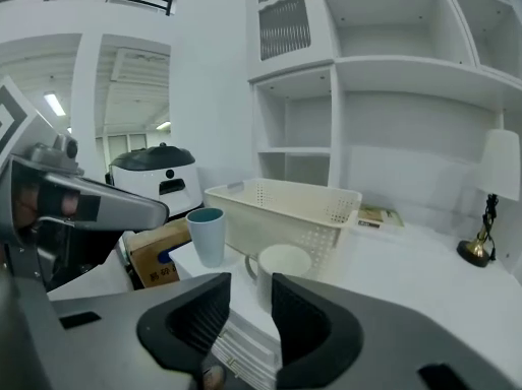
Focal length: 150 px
**Tell me how far into the scene the white cup near (x=283, y=265) sits, measured from the camera.
A: 72.3 cm
B: 136.5 cm
C: 20.3 cm
D: 38.3 cm**
C

**Tell me how far into the scene the blue cup near (x=206, y=233) sits, measured from the camera.
A: 16.1 cm
B: 28.2 cm
C: 9.2 cm**
B

**Work out how long the blue cup near (x=206, y=233) is.
A: 13.2 cm
B: 32.6 cm
C: 20.8 cm
D: 51.1 cm**
A

**For a 10 cm opening, is the blue cup near (x=206, y=233) narrow enough?
A: No
B: Yes**
B

**The blue cup near (x=206, y=233) is how far from the white cup near (x=283, y=265)?
A: 10.4 cm
B: 15.6 cm**
B

